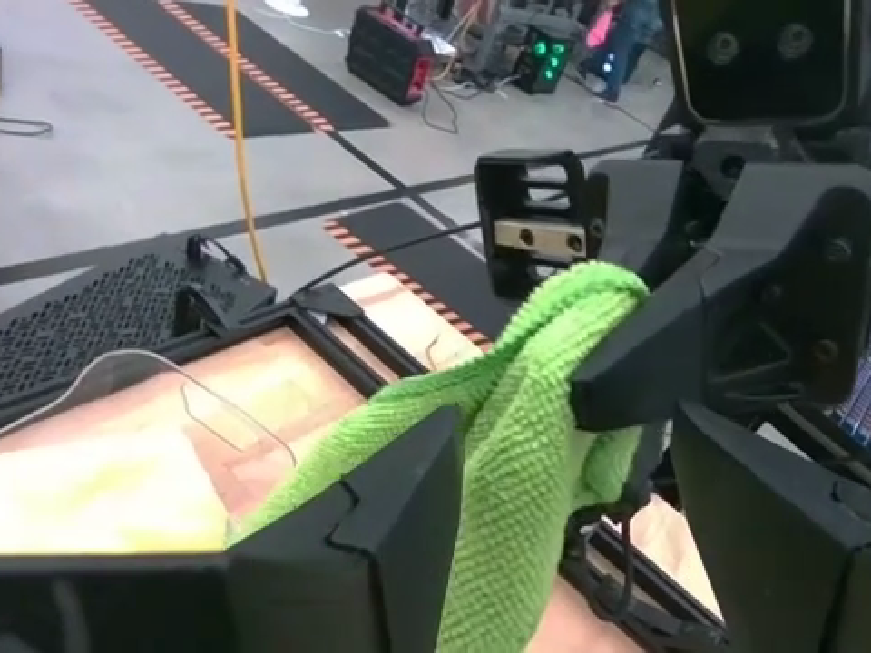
**Question:** Quick one: is the gripper right or left of the hanging cloth near <514, 452> in the frame?
**Answer:** right

**Question:** In this wrist photo, which way must the green towel near <572, 296> be shifted sideways to sit at the horizontal centre?
**Answer:** left

**Question:** Quick one: in the image, is the hanging cloth near <514, 452> down or up from the green towel near <572, 296>?
**Answer:** down

**Question:** Quick check: if the gripper pushes 0.5 inches straight ahead, do the fingertips go beyond the green towel near <572, 296>?
**Answer:** no

